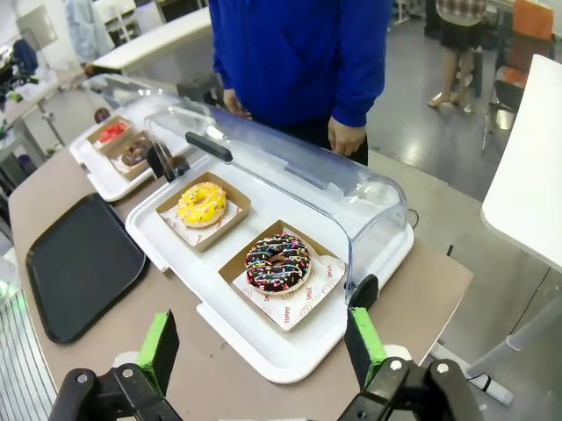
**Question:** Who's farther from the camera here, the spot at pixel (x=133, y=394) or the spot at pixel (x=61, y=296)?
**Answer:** the spot at pixel (x=61, y=296)

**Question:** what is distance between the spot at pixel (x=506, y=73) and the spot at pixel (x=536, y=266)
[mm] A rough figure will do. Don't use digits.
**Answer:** one thousand five hundred sixty-three millimetres

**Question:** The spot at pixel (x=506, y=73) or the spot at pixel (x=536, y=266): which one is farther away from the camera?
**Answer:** the spot at pixel (x=506, y=73)

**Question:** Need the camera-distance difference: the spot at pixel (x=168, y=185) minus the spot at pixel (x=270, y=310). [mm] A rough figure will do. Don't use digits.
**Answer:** one hundred ninety-seven millimetres

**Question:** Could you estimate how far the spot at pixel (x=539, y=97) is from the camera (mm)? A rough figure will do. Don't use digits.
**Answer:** seven hundred seven millimetres

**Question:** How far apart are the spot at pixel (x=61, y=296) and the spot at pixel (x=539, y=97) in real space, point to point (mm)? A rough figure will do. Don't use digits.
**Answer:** one thousand three hundred seventy-three millimetres

